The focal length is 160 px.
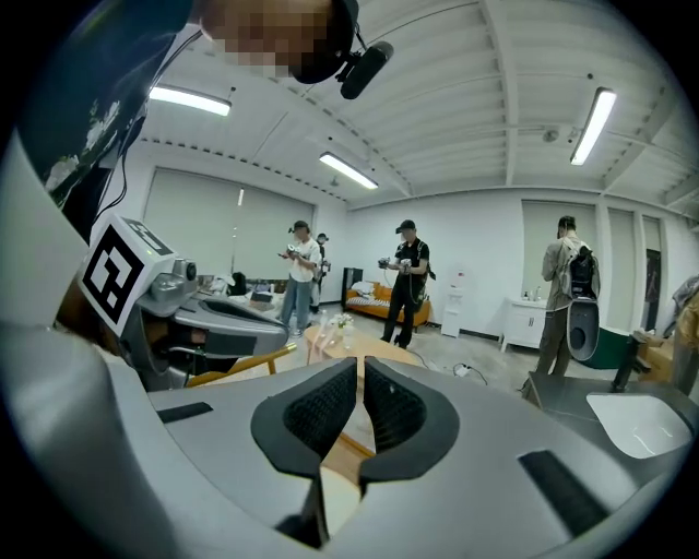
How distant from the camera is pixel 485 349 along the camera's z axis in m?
1.949

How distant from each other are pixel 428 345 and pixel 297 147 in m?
3.562

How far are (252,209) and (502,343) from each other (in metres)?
4.938

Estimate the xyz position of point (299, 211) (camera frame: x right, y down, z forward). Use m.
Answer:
(-1.346, -1.601, 3.575)

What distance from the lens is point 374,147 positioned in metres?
2.030

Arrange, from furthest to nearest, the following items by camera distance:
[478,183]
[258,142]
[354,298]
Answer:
1. [354,298]
2. [478,183]
3. [258,142]

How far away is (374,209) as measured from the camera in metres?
3.850

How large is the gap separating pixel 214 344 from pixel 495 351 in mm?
2908

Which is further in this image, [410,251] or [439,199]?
[439,199]

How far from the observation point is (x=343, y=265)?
14.513ft

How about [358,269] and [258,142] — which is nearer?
[258,142]

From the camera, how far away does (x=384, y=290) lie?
11.738 ft

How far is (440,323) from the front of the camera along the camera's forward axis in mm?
2890

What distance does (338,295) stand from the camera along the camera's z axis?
14.495 feet

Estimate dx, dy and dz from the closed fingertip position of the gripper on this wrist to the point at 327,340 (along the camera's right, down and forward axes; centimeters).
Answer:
(-22.0, 39.6, 107.4)

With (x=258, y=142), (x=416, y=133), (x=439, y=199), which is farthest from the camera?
(x=439, y=199)

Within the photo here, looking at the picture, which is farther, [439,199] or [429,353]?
[439,199]

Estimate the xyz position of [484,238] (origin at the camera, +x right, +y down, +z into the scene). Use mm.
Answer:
(2142, -701, 2359)

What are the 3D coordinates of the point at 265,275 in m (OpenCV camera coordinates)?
(-1.942, -0.090, 3.244)

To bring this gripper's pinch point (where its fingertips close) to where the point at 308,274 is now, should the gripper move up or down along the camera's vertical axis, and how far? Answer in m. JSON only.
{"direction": "up", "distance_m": 0.126}

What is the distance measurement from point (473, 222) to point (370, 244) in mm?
2247

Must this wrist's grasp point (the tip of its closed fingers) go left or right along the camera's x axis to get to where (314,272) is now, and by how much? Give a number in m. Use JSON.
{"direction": "left", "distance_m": 0.596}

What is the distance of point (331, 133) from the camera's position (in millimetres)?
1609

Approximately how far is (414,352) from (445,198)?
2.791m

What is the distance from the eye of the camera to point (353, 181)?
3.156 m

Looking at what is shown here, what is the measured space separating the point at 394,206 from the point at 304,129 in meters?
2.403

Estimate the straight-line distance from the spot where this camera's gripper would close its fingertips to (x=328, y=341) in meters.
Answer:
1.168
